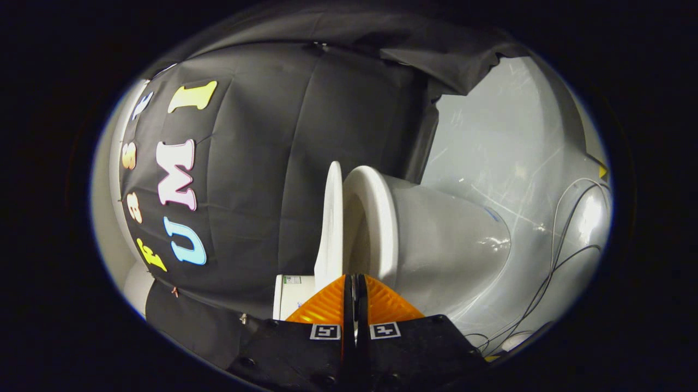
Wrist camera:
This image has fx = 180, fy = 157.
Camera-to-glossy grey floor @ (491, 141) range? Report lengths in meters. Roughly is fine. Just the number. 0.36
Would you say pixel (413, 157) is behind pixel (269, 97), depth-wise, from the camera's view? True or false? True
Distance of pixel (252, 218) from the lens? Report lengths in meters. Roughly is fine. Just the number. 0.68
Can you tell how far pixel (340, 137) is from the camera? Report lengths in meters. Roughly is fine. Just the number. 0.64
